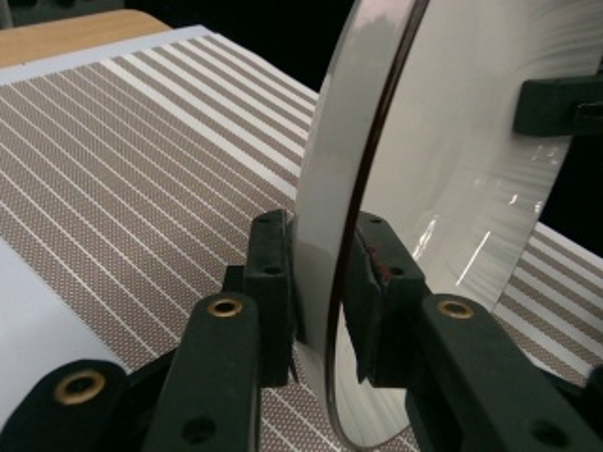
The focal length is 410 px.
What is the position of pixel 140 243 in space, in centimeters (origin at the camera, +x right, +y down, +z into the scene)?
(-9.1, 1.0, 22.6)

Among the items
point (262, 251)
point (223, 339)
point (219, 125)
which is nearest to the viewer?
point (223, 339)

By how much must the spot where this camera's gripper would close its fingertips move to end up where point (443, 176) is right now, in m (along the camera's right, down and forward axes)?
(0.064, -0.031, 0.082)

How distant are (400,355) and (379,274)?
1.6cm

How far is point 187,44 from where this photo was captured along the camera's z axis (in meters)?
0.399

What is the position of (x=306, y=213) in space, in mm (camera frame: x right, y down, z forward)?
(1, -2, 79)

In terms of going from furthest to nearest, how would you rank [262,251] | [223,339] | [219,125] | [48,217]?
[219,125]
[48,217]
[262,251]
[223,339]

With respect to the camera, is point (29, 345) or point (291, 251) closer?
point (291, 251)

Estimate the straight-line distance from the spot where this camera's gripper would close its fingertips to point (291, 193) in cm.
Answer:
17.8

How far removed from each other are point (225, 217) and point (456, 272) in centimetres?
13.8

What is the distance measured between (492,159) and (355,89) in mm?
154

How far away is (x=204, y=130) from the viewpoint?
310mm

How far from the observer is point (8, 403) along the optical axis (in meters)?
0.158

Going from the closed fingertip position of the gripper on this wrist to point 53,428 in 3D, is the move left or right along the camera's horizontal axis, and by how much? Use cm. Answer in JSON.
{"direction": "left", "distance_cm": 3.3}

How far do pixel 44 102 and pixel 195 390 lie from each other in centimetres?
30.9

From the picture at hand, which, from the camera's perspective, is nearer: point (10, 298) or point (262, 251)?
point (262, 251)

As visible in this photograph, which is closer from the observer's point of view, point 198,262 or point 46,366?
point 46,366

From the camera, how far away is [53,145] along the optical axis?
0.258 meters

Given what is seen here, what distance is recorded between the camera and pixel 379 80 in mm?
67

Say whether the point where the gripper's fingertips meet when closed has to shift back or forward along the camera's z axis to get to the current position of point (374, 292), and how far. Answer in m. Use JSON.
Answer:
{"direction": "back", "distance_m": 0.035}

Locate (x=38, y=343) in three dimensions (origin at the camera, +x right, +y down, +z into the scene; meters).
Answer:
(-0.118, 0.053, 0.176)

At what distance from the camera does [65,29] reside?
37.9cm

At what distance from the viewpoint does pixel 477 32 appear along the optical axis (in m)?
0.156

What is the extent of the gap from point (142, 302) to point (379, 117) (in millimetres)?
175

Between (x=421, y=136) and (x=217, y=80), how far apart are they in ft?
0.822

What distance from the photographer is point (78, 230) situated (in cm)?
22.1

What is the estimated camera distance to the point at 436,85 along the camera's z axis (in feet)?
0.540
